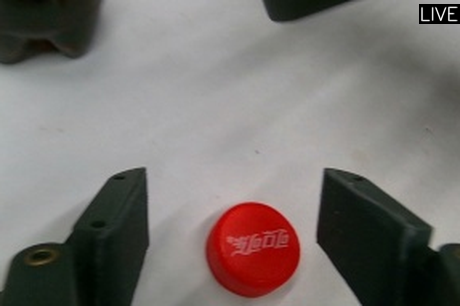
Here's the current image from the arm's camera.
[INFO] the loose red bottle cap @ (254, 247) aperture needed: 29 millimeters
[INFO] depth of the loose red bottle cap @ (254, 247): 112 millimeters
